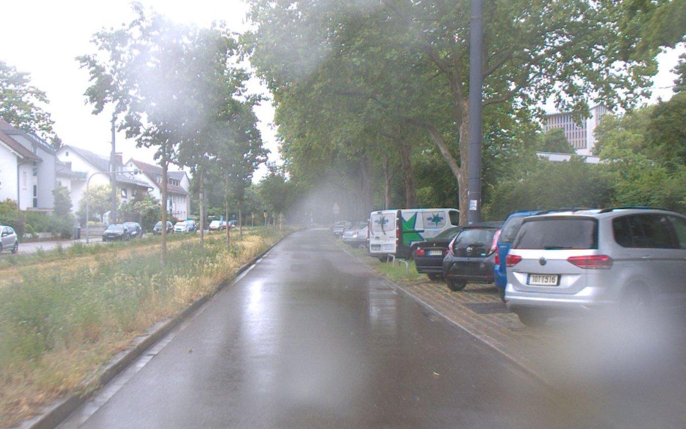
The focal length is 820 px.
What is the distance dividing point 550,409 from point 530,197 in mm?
26152

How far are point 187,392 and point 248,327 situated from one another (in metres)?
4.58

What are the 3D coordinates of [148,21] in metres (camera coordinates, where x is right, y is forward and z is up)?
(-4.12, 17.26, 3.90)

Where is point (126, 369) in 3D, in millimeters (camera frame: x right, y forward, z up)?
(-2221, 8349, -1511)

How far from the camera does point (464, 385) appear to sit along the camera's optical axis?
7.84m

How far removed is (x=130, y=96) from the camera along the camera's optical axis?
1707 centimetres

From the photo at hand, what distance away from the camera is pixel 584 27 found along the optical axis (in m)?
27.2

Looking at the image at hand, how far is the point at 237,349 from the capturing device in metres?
9.85

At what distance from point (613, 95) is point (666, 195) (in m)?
7.02

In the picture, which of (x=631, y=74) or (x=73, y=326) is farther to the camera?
(x=631, y=74)

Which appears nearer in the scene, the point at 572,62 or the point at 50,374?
the point at 50,374

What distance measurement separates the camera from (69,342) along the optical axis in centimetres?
892

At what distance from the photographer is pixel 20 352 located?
7.34 meters

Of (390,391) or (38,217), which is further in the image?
(38,217)

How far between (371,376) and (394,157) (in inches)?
1657

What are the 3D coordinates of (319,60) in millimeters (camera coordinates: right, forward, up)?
(-889, 30555, 5431)

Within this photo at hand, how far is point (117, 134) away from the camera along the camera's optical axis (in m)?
17.0

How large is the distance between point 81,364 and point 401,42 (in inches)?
884

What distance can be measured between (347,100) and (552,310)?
24890 mm

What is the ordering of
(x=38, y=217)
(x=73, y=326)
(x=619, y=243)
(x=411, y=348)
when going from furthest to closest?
(x=38, y=217)
(x=619, y=243)
(x=411, y=348)
(x=73, y=326)

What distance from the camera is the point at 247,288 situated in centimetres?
1875

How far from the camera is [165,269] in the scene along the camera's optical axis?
1686 centimetres

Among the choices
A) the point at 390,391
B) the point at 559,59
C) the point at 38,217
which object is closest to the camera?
the point at 390,391
